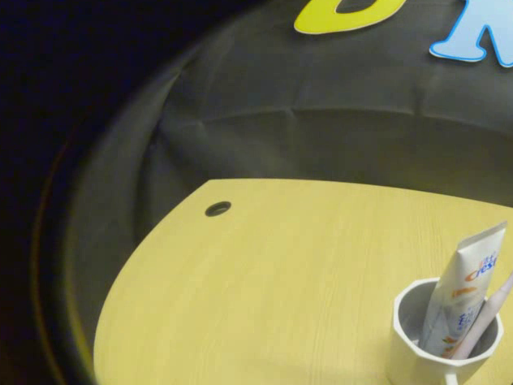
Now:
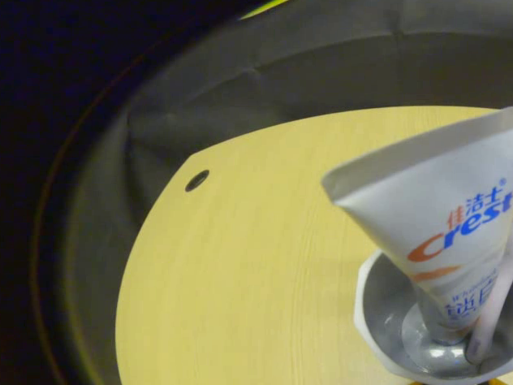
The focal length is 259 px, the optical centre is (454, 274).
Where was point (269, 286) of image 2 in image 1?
[291, 316]
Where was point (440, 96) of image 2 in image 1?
[439, 184]
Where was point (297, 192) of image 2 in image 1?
[320, 245]
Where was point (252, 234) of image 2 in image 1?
[277, 270]
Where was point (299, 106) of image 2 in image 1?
[322, 166]
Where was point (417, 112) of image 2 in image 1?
[420, 196]
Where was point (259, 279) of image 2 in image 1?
[282, 308]
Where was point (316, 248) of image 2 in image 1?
[337, 294]
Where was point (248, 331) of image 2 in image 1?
[265, 350]
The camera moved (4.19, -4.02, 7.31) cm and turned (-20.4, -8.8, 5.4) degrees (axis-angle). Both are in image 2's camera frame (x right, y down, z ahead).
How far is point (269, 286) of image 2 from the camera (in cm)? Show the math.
In image 1: (291, 316)
Lens distortion: too large to triangulate
Depth by eye ≈ 21.4 cm
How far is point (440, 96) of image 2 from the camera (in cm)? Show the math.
In image 1: (439, 184)
Lens distortion: too large to triangulate
Depth by eye ≈ 39.0 cm
